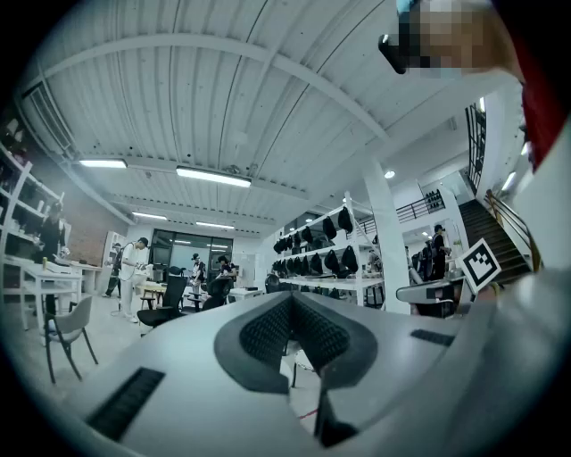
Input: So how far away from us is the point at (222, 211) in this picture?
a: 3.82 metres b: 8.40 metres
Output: a
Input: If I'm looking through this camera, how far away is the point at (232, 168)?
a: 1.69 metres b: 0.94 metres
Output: a
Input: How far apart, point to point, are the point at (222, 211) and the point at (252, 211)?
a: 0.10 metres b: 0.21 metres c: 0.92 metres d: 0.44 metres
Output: c
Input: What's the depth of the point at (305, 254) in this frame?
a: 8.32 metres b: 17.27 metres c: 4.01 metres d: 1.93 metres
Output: d
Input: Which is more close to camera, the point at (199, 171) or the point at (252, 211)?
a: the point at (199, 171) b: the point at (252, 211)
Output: a
